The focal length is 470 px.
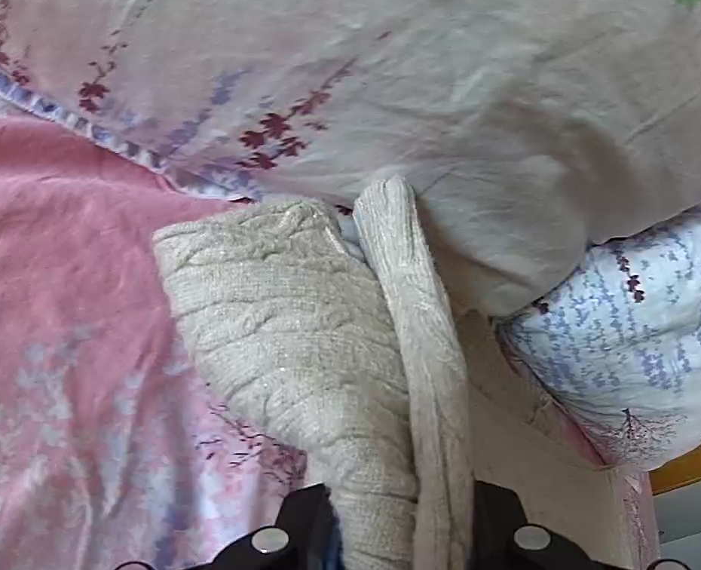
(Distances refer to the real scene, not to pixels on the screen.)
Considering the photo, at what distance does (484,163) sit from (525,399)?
23.3cm

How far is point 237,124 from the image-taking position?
0.14 metres

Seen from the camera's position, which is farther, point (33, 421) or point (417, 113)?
point (417, 113)

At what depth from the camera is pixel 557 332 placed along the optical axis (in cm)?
28.8

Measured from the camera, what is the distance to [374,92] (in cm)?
13.1

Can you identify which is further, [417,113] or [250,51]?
[417,113]

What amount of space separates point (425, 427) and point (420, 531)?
0.03m

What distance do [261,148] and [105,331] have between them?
0.261ft

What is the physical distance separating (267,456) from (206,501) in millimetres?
30

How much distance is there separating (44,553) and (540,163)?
20.9 cm

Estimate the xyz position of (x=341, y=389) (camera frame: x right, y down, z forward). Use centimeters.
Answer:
(-0.2, 2.5, 11.1)

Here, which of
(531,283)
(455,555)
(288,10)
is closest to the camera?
(455,555)

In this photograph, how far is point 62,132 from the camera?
0.491 feet

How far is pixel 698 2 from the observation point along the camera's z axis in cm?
10.7

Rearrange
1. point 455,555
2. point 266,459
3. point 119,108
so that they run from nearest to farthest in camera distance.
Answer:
point 455,555 → point 119,108 → point 266,459

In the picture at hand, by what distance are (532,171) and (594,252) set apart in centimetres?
15.1

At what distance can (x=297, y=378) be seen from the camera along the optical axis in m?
0.11

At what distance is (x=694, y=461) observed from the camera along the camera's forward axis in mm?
1273

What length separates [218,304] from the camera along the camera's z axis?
0.417 ft

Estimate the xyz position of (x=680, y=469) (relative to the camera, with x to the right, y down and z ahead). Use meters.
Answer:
(1.219, 0.660, 1.298)

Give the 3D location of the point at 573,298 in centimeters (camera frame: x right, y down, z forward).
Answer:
(14.4, 0.6, 27.6)

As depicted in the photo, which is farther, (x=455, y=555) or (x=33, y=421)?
(x=33, y=421)

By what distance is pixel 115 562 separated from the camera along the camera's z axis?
105 mm
